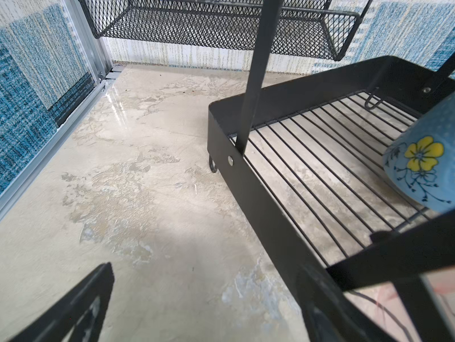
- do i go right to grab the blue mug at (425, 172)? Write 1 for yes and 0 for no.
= 1
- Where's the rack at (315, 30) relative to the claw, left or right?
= right
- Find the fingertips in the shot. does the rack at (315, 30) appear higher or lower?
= higher
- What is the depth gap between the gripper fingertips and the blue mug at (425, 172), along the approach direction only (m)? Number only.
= 0.080
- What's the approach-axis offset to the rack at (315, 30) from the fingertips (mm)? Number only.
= 258
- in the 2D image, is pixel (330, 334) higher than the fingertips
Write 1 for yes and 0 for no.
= 0
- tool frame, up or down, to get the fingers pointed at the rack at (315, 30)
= up
